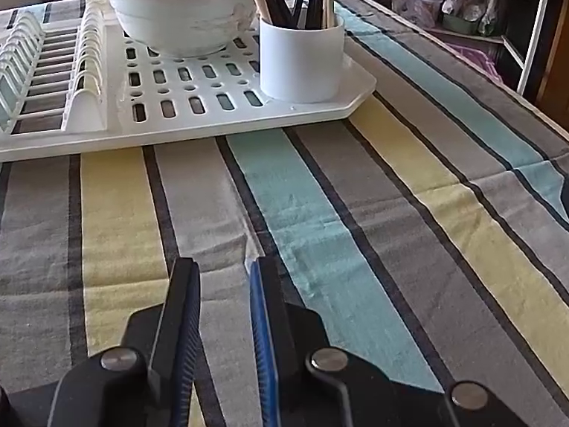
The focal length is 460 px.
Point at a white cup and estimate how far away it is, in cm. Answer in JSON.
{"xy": [298, 60], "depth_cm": 33.7}
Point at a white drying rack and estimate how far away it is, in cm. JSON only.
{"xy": [33, 91], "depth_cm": 38.7}
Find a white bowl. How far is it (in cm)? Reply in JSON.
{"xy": [182, 7], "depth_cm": 37.9}
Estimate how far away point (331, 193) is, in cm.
28.2
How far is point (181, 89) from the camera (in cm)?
38.2
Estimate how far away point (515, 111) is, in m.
0.382
